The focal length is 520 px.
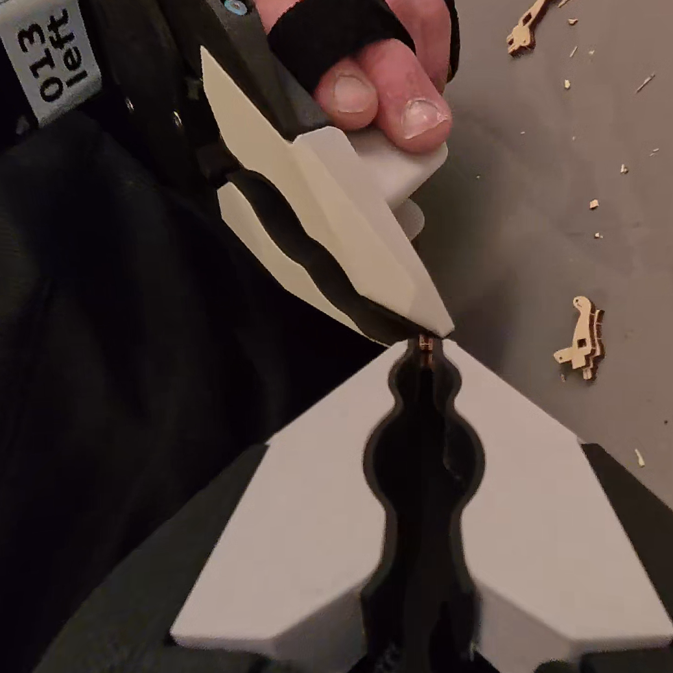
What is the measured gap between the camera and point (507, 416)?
3.82 inches

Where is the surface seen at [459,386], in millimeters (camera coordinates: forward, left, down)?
(109, -27, 11)

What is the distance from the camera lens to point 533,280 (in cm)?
22.0

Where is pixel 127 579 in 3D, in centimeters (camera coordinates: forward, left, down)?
(7.3, 2.7, 3.3)

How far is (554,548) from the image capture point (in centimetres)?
6.8

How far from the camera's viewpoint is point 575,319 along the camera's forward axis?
0.647ft

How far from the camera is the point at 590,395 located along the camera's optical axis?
18.5cm

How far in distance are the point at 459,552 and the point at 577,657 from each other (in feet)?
0.07

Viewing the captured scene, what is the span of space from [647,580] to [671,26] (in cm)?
20.5

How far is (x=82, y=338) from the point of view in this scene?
24.5 cm

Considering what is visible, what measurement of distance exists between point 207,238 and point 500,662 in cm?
25.8

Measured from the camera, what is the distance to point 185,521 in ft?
0.27

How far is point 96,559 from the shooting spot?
22.4 cm

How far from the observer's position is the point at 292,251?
7.24 inches

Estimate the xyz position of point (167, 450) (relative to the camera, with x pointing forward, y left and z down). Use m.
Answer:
(0.238, 0.071, 0.052)
